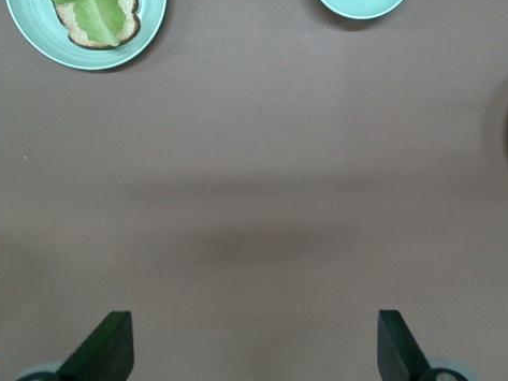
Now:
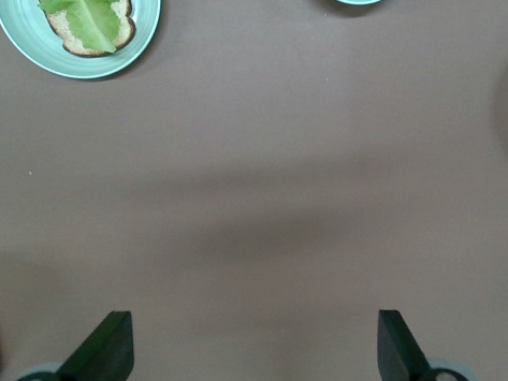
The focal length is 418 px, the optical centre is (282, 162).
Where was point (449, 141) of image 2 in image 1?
[436, 157]
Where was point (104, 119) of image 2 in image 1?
[102, 111]
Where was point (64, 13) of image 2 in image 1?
[72, 5]
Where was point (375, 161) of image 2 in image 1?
[363, 172]
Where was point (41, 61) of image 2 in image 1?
[45, 50]
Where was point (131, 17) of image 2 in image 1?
[137, 14]
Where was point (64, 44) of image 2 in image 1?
[70, 35]
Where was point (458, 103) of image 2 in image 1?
[447, 122]
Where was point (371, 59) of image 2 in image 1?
[366, 72]
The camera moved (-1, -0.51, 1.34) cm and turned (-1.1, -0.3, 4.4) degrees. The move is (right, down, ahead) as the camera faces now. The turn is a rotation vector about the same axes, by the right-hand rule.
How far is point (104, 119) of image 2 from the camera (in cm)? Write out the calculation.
Same point in image 1: (102, 111)
Lens distortion: small
Corrected for the turn = (102, 111) rotated by (1.1, 0.3, -4.4) degrees = (101, 117)
Parallax in x = 101 - 104 = -3 px, too small to triangulate
Depth ≈ 55.1 cm
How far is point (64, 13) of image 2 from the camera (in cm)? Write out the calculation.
Same point in image 1: (72, 5)
Lens distortion: small
Corrected for the turn = (72, 5) rotated by (1.1, 0.3, -4.4) degrees = (61, 13)
Parallax in x = 61 - 64 = -3 px, too small to triangulate
Depth ≈ 50.0 cm
